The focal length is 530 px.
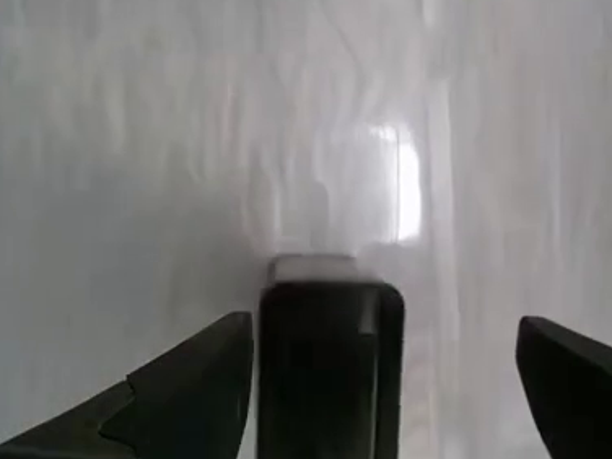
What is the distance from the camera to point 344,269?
19.0cm

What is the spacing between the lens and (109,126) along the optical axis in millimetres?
187

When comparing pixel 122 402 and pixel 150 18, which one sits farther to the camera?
pixel 150 18

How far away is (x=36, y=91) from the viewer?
0.186m

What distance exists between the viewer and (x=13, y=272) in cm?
18.7

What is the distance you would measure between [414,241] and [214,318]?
77mm

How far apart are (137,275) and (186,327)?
0.025m

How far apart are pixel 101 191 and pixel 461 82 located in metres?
0.133

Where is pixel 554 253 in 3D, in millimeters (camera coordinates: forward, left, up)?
(193, -93, -9)

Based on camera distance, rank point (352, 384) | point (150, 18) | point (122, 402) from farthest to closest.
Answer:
1. point (150, 18)
2. point (352, 384)
3. point (122, 402)

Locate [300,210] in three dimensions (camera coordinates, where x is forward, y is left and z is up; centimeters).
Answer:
(18.9, 0.2, 0.7)

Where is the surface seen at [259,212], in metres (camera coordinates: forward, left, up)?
(0.189, 0.016, 0.006)

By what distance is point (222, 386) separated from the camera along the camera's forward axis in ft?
0.278

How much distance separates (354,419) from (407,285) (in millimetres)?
94

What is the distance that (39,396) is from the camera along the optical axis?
188 mm

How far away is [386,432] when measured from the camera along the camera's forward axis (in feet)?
0.343

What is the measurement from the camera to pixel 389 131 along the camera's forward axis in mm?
190

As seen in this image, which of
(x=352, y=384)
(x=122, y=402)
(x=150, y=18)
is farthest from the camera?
(x=150, y=18)

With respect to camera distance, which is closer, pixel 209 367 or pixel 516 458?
pixel 209 367

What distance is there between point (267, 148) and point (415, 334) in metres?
0.086

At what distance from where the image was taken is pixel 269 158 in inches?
7.42
